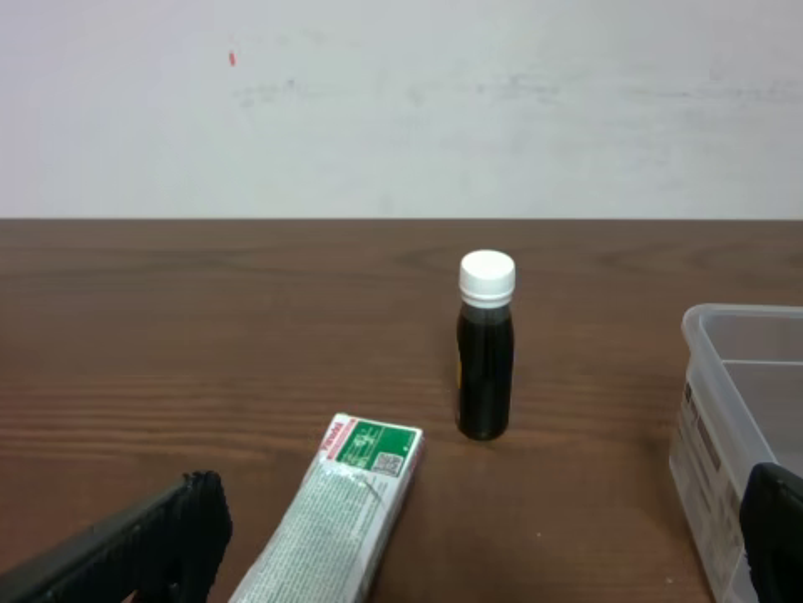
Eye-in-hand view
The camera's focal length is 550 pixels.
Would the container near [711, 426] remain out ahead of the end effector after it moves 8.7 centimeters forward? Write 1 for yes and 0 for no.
1
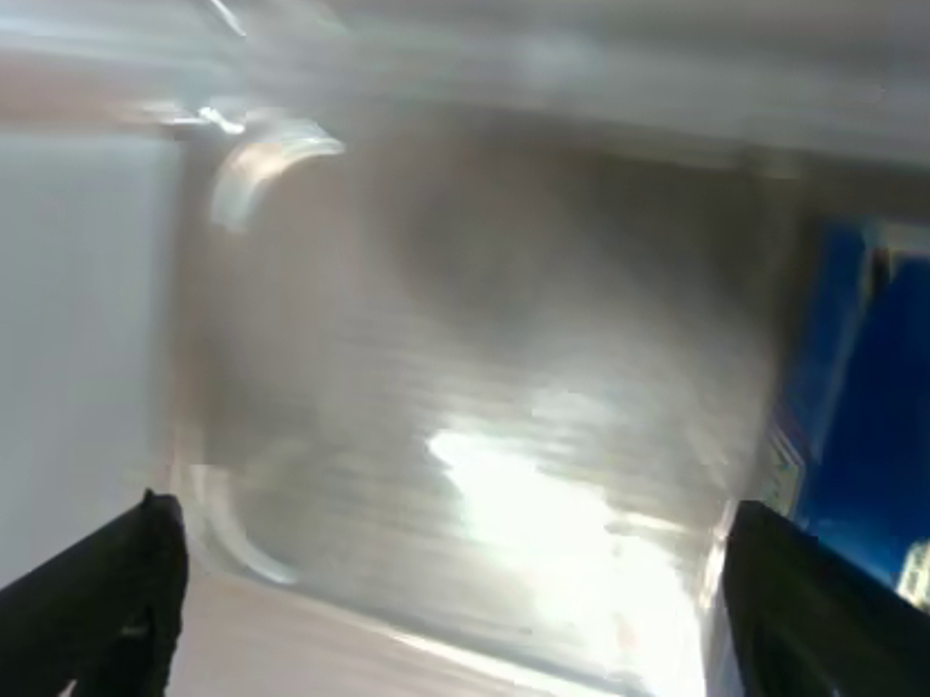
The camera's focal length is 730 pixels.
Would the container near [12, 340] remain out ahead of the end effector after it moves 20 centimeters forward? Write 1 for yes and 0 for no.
0
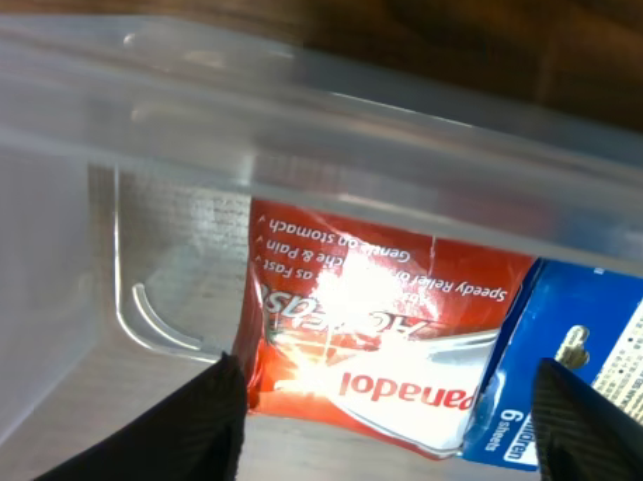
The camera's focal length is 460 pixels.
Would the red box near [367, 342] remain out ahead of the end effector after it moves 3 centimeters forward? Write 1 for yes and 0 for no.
0
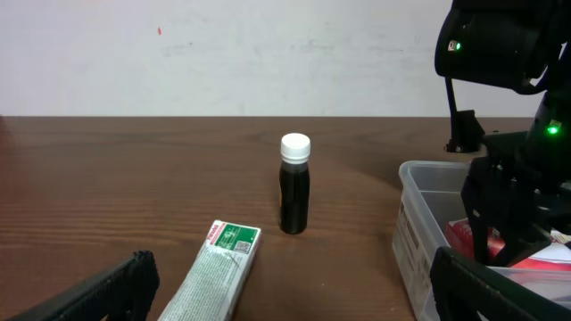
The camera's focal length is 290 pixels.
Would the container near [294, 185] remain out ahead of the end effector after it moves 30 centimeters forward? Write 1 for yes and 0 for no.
0
